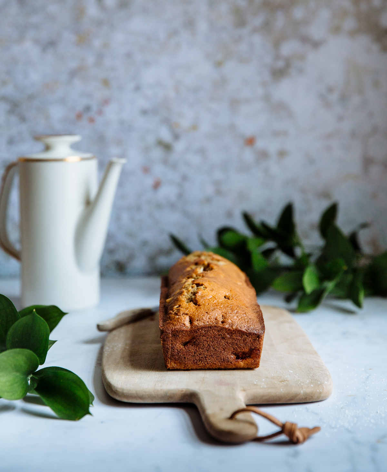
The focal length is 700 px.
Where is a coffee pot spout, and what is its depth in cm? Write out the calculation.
Position in the image: (97, 220)
Opposite edges: (82, 271), (116, 157)
Size in pixels = sqrt((116 - 82)**2 + (271 - 157)**2) = 119 px
True size ~ 15.5 cm
Distance = focal length * true size / size in pixels = 700 * 15.5 / 119 = 91.2 cm
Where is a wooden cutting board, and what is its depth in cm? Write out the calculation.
Position in the image: (217, 387)
Opposite edges: (102, 372), (331, 377)
Size in pixels = sqrt((331 - 102)**2 + (377 - 372)**2) = 229 px
True size ~ 22.9 cm
Distance = focal length * true size / size in pixels = 700 * 22.9 / 229 = 70.0 cm
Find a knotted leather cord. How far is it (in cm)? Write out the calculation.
Position in the image: (284, 427)
Opposite edges: (234, 412), (317, 432)
Size in pixels = sqrt((317 - 234)**2 + (432 - 412)**2) = 85 px
True size ~ 7.5 cm
Distance = focal length * true size / size in pixels = 700 * 7.5 / 85 = 61.8 cm
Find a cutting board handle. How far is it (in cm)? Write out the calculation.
Position in the image: (221, 415)
Opposite edges: (197, 391), (252, 439)
Size in pixels = sqrt((252 - 197)**2 + (439 - 391)**2) = 73 px
True size ~ 6.5 cm
Distance = focal length * true size / size in pixels = 700 * 6.5 / 73 = 62.3 cm
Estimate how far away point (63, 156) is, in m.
0.91
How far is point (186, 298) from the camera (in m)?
0.76
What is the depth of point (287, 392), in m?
0.68
